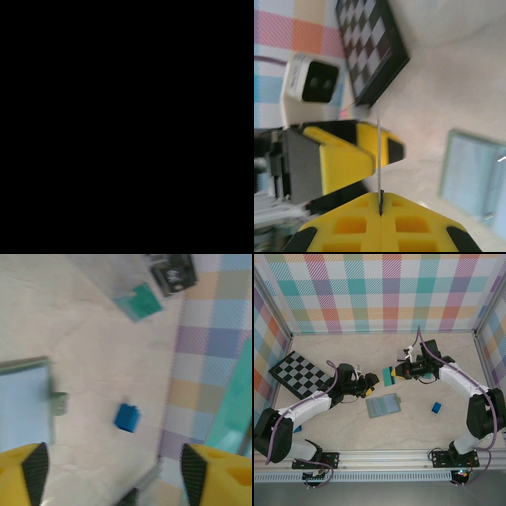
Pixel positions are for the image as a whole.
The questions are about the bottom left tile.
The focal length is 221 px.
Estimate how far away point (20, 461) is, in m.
0.071
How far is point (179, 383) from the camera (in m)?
0.718
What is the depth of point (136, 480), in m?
0.558
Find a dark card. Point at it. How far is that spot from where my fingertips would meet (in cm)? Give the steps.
Where the fingertips would meet: pixel (114, 455), depth ≈ 9.3 cm
Dark card: pixel (178, 272), depth ≈ 32.4 cm
Forward = object depth - fingertip depth = 32.4 - 9.3 = 23.1 cm
Right of the fingertips ≈ 9.6 cm
Down from the fingertips ≈ -18.3 cm
Distance = √(forward² + right² + down²) = √(23.1² + 9.6² + (-18.3)²) = 31.0 cm
